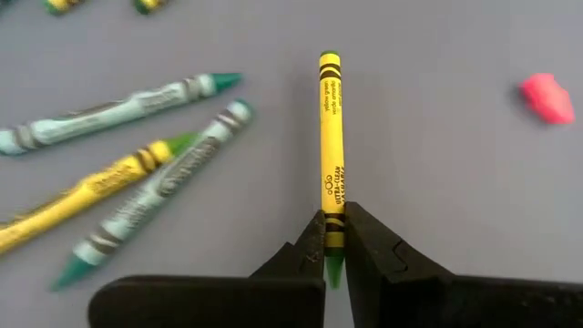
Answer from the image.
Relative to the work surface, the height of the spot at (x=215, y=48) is 0 inches.
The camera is 4 inches above the work surface.
